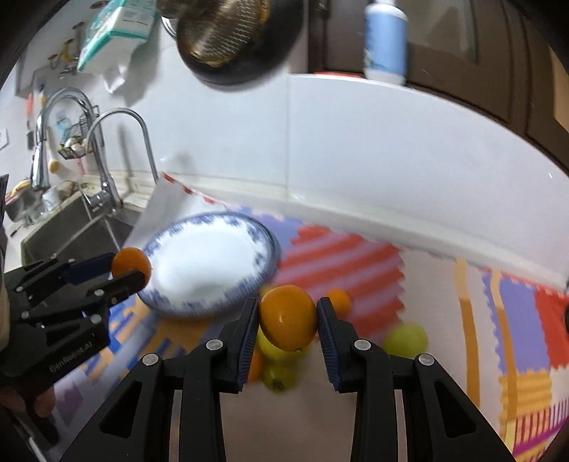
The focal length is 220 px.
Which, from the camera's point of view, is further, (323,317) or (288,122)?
(288,122)

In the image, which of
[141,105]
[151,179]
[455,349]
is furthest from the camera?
[151,179]

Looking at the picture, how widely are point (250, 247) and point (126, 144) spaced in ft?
1.653

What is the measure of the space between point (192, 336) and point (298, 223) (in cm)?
23.9

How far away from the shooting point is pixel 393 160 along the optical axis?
26.3cm

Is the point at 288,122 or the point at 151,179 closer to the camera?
the point at 288,122

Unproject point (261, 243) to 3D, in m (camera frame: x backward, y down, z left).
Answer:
(-0.320, -0.002, 0.038)

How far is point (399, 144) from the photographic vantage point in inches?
9.71

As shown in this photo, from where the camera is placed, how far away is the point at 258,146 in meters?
0.330

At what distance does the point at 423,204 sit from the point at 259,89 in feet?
0.981

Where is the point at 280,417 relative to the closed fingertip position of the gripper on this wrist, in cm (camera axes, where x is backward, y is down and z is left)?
(-2.1, 11.7, 0.7)

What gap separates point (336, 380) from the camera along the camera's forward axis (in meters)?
0.064

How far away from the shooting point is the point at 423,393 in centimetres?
4.4

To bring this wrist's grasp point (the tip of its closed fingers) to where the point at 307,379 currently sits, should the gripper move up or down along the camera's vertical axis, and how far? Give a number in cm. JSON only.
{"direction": "down", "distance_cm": 9.2}

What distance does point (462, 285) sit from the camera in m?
0.258

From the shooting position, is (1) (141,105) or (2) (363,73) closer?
(2) (363,73)

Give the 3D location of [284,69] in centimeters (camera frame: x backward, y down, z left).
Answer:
(-23.6, -24.6, 0.5)

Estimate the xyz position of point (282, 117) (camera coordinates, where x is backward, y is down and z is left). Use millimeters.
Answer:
(-285, -187, 7)

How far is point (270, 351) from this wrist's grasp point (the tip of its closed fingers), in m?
0.074

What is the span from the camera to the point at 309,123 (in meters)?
0.278

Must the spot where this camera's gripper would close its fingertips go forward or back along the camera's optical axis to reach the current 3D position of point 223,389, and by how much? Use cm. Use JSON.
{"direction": "back", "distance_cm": 6.8}

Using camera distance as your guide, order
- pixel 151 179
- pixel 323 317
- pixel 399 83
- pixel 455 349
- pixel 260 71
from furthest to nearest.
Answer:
pixel 151 179 → pixel 260 71 → pixel 399 83 → pixel 455 349 → pixel 323 317

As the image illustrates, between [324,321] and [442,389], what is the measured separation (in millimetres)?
58

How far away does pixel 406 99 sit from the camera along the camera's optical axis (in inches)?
8.02

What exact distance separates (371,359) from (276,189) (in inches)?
13.21

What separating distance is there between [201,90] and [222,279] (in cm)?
32.2

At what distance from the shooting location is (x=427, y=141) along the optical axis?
22.5 cm
